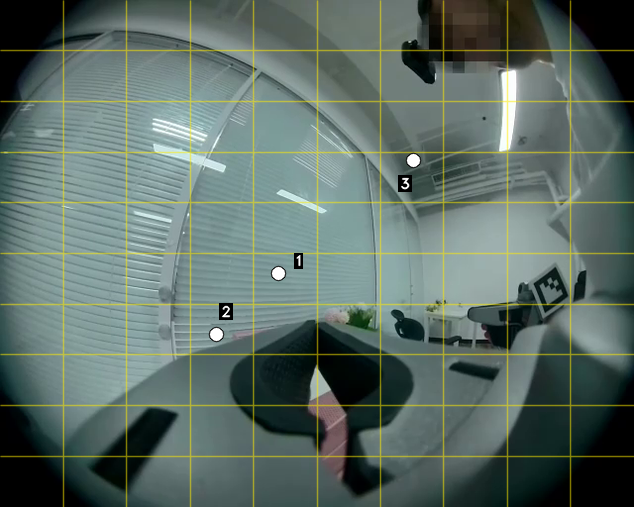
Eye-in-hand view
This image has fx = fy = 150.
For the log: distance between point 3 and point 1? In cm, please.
336.5 cm
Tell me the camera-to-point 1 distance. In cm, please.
52.0 cm
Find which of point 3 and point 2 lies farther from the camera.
point 3
